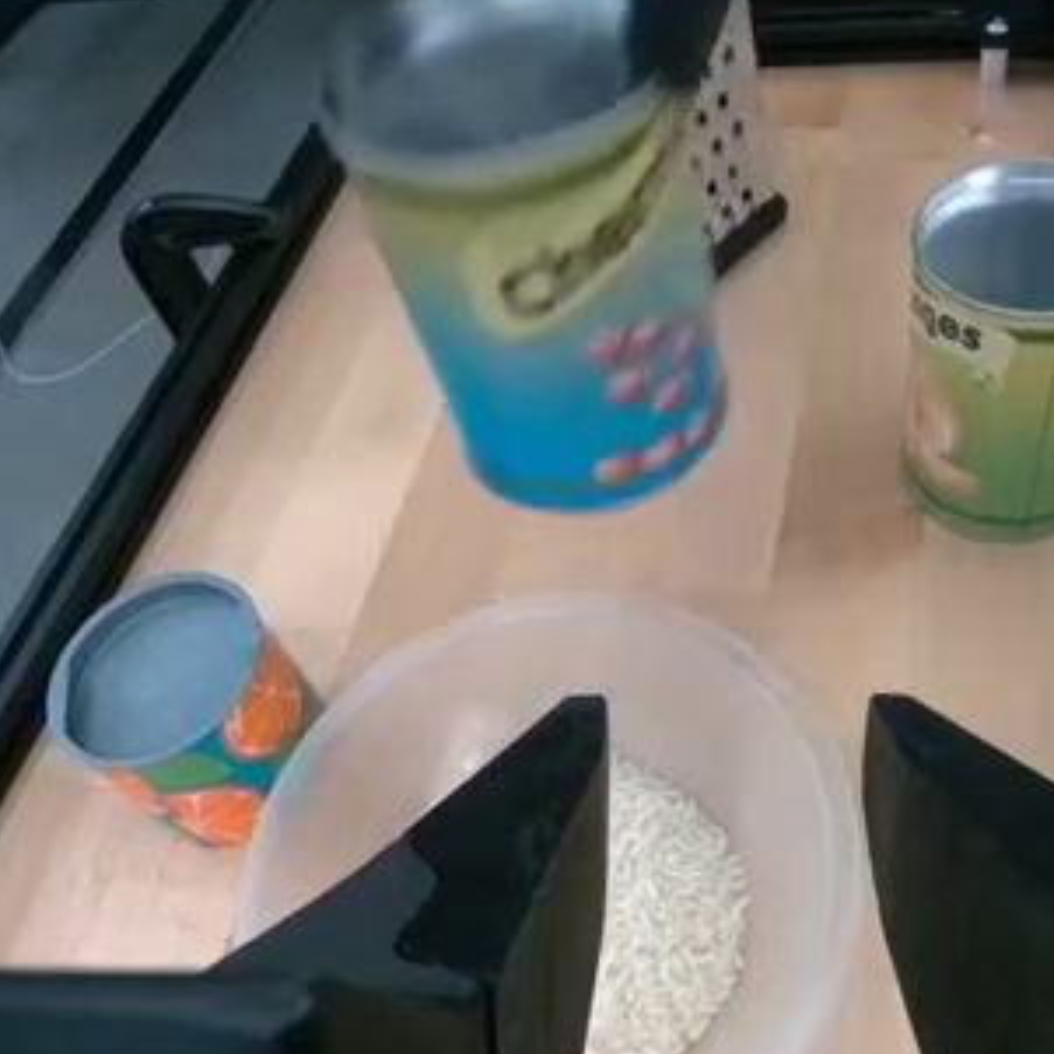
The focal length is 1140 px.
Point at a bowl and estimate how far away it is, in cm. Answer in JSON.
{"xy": [705, 716], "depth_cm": 32.2}
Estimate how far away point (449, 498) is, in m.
0.425
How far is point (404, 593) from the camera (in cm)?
40.1
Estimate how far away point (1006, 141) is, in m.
0.496
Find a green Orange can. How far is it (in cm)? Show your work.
Location: (183, 705)
Edge pixels: (79, 632), (288, 753)
Size in the image = sqrt((288 - 79)^2 + (753 - 632)^2) = 241 px
Real size: about 7.2 cm
Distance = focal length * real size / size in the image = 1140 * 7.2 / 241 = 34.1 cm
